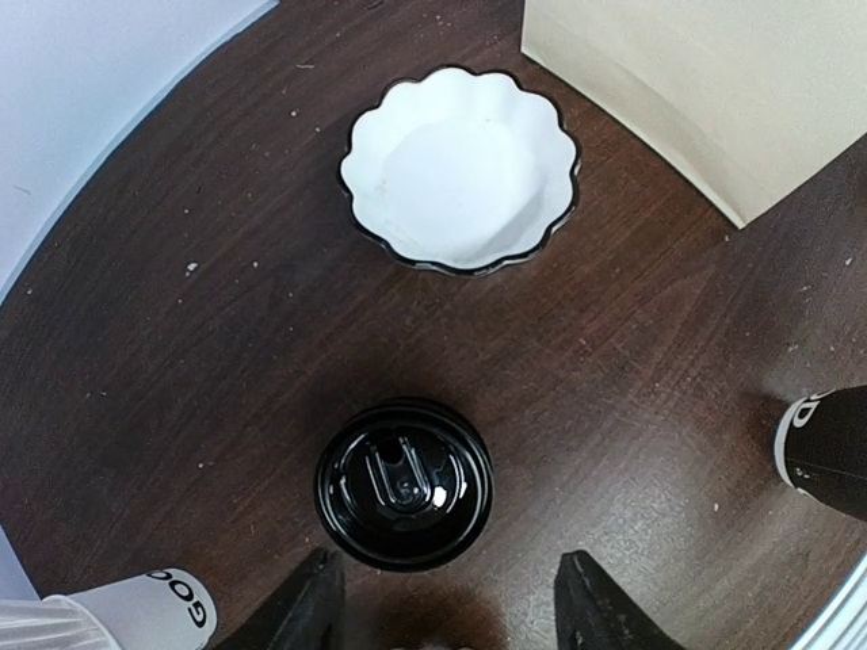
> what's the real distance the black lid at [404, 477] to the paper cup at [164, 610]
18 cm
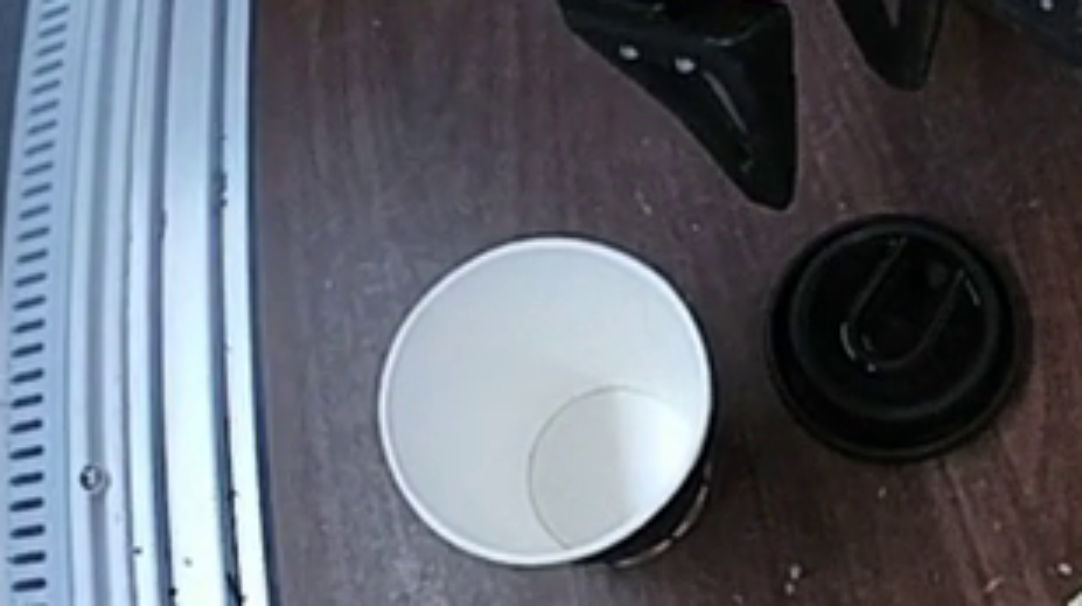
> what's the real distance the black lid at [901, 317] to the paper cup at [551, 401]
12 cm
